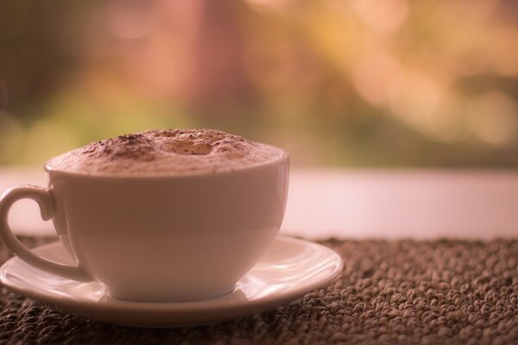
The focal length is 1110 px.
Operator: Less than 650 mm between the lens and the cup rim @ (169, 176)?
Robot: Yes.
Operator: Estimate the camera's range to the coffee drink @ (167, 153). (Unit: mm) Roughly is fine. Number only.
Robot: 440
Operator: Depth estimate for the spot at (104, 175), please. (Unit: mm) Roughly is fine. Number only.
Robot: 426
